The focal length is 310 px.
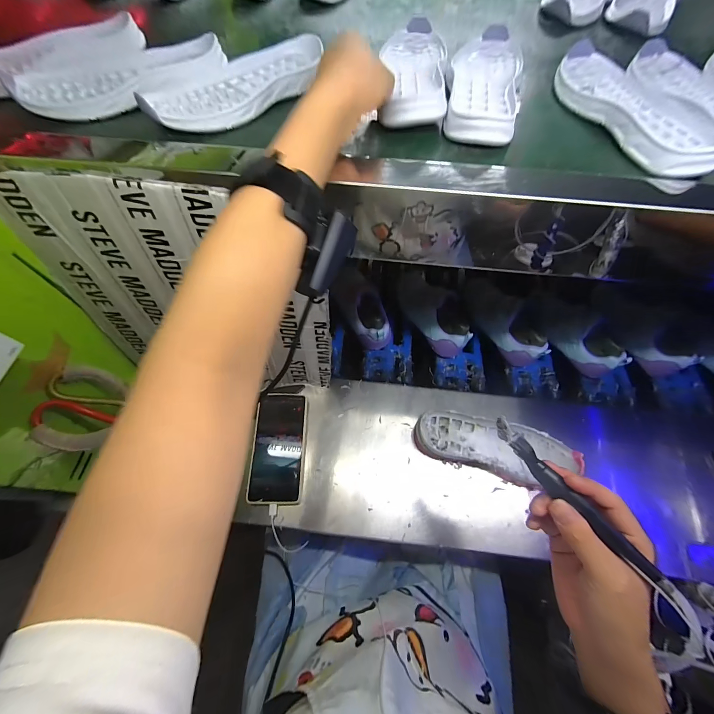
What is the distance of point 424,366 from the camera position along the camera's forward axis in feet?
2.563

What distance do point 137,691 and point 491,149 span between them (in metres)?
0.432

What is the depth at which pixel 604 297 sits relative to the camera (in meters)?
0.637

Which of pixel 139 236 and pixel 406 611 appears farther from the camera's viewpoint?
pixel 406 611

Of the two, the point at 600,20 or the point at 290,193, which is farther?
the point at 600,20

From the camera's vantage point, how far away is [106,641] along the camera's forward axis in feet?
0.334

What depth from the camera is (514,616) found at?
0.524 metres

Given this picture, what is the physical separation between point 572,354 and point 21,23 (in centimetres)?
117.8

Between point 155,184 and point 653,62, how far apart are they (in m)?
0.594

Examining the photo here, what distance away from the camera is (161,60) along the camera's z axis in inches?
14.61

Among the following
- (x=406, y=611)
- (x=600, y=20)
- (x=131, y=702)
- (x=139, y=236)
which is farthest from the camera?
(x=600, y=20)

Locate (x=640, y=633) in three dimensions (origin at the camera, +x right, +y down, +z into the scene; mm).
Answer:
(200, 196, 219)

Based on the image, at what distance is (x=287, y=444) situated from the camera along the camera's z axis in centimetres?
48.7

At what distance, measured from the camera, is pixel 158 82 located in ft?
1.155

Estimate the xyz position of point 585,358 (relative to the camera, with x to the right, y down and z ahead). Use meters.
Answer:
(0.427, 0.003, 0.579)

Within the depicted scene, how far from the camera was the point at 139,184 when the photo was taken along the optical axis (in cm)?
28.8

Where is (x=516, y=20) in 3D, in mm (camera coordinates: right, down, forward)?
(240, -506, 467)

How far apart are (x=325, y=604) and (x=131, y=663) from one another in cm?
48.3

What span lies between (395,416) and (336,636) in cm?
29.3

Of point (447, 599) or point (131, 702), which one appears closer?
point (131, 702)

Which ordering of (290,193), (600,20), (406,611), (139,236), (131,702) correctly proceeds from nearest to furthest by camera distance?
(131,702), (290,193), (139,236), (406,611), (600,20)

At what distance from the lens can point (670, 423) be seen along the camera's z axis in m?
0.572

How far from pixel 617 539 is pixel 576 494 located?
0.040 m
